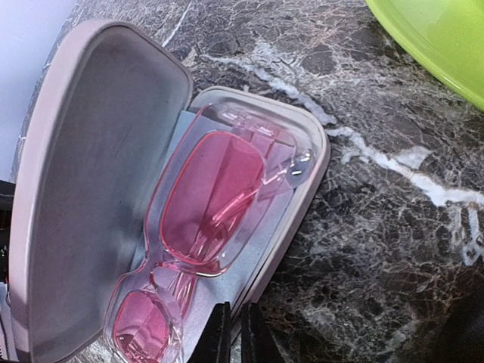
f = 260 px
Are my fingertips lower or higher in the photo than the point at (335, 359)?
higher
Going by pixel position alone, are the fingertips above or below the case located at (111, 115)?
below
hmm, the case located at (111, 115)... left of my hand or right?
left
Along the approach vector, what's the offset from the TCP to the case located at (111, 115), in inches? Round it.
1 inch
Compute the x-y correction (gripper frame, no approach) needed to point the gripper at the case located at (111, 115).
0.045 m to the left, then 0.072 m up
